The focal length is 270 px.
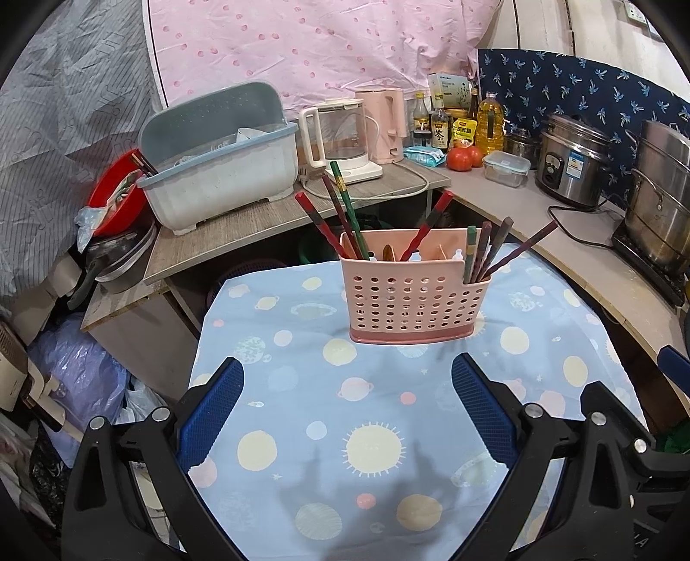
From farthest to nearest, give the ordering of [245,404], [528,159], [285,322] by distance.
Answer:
[528,159] → [285,322] → [245,404]

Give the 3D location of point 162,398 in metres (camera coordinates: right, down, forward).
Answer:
(-0.692, 0.446, 0.755)

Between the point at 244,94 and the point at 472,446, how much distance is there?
0.848 m

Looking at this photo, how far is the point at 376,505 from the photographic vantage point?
0.656ft

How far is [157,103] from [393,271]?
0.821 metres

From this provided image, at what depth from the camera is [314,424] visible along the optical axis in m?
0.281

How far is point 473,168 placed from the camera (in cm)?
78.4

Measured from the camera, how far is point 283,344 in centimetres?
37.8

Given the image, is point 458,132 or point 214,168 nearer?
point 214,168

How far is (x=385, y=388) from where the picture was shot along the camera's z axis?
0.310 metres

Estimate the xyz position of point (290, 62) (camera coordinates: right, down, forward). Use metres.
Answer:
(-0.172, -0.670, 0.600)

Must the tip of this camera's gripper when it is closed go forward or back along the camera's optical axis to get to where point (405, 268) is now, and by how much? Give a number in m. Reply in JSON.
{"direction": "forward", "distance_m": 0.144}

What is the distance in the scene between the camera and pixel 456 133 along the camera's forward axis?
0.840m

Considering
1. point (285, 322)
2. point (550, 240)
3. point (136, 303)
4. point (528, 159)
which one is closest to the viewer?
point (285, 322)

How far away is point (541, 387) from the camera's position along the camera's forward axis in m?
0.265

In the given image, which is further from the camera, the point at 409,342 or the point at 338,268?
the point at 338,268

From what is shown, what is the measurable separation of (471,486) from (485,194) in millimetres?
671

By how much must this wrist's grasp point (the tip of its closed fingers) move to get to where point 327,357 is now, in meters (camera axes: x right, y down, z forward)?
(-0.025, 0.071, 0.224)

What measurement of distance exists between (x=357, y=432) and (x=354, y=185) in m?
0.561

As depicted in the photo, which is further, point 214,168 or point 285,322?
point 214,168

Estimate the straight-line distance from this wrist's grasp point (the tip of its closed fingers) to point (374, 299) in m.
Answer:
0.187

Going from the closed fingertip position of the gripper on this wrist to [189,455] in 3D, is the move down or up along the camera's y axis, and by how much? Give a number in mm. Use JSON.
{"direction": "down", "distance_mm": 20}

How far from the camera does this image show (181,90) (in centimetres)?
51.3

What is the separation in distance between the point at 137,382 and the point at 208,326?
0.637 m

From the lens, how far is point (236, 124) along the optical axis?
2.056ft

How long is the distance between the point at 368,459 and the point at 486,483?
0.458ft

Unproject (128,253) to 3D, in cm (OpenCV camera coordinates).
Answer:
(-55.8, -6.9, 51.2)
